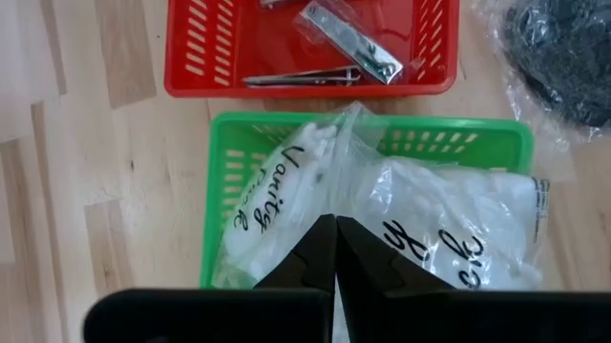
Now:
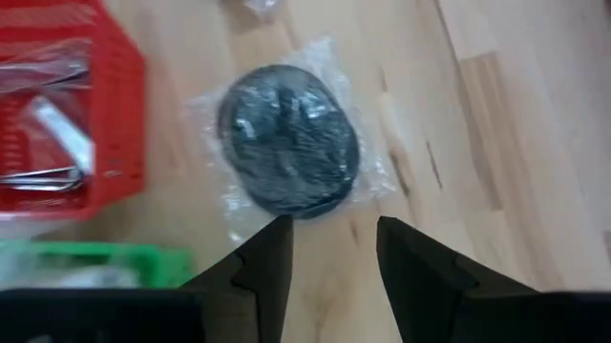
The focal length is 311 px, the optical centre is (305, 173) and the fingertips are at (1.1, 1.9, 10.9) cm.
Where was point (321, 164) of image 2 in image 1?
out of view
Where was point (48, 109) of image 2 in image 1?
[324, 16]
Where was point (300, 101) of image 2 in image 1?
out of view
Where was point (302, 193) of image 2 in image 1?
out of view
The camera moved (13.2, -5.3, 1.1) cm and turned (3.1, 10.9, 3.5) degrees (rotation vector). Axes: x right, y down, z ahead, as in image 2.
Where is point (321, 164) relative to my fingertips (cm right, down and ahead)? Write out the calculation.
Same point in image 1: out of view, so can't triangulate
Depth: about 17.9 cm
Right of the camera = (x - centre x) * depth / focal length = (321 - 305) * 17.9 / 311 = 0.9 cm
Down from the camera = (y - centre y) * depth / focal length = (164 - 173) * 17.9 / 311 = -0.5 cm
Offset = (right, down, depth) - fingertips = (0.9, -0.5, 17.9) - (1.1, 1.9, 10.9) = (-0.2, -2.4, 7.0) cm
If I closed now, would that point be between the fingertips? no
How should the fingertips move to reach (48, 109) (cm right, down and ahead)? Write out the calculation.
Same point in image 1: (324, 16)
Lens distortion: small
Corrected for the turn = (324, 16) rotated by (-3.1, -10.9, -3.5) degrees = (256, 36)
Disparity in x = 256 - 48 = 208 px
Pixels from centre = 256 - 305 = -49 px
Depth = (focal length * move right - pixels from centre * move ahead) / disparity = (311 * 13.2 - (-49) * 1.1) / 208 = (4105.2 - (-53.9)) / 208 = 4159.1 / 208 = 20.0 cm
Right of the camera: about -16.8 cm
Down from the camera: about -4.2 cm
Offset = (right, down, depth) - fingertips = (-16.8, -4.2, 20.0) - (1.1, 1.9, 10.9) = (-17.9, -6.1, 9.1) cm
If I closed now, would that point be between the fingertips? no
